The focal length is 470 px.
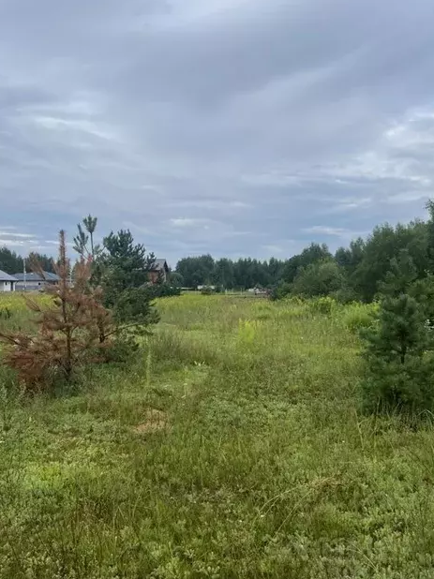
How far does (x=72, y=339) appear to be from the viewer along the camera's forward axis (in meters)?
6.96

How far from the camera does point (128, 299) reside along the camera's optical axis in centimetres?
848

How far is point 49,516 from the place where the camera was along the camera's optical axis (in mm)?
3156

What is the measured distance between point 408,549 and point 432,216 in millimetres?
25766

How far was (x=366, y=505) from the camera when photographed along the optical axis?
10.5 feet

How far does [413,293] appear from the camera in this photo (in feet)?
18.0

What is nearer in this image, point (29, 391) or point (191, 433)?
point (191, 433)

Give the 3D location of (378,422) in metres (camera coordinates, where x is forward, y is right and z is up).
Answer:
(4.82, 1.65, -1.36)

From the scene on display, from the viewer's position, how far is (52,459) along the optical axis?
167 inches

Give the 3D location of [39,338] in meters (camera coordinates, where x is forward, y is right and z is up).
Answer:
(6.64, -2.46, -0.68)

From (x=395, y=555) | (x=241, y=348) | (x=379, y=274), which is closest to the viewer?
(x=395, y=555)

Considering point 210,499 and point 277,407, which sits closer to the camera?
point 210,499

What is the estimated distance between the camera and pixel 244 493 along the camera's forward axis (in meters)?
3.45

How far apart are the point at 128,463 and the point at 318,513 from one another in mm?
1695

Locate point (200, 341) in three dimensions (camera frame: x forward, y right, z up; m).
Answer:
(10.40, -0.37, -1.14)

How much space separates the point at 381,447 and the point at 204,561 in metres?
2.18

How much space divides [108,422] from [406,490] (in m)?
3.15

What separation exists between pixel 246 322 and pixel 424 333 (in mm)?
8060

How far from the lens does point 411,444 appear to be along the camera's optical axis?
419cm

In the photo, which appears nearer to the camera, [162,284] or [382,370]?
[382,370]

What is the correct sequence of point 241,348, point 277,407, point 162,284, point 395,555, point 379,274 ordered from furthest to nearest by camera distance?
point 379,274 → point 162,284 → point 241,348 → point 277,407 → point 395,555

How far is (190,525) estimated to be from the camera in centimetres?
302

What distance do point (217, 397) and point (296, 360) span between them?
2.49 metres
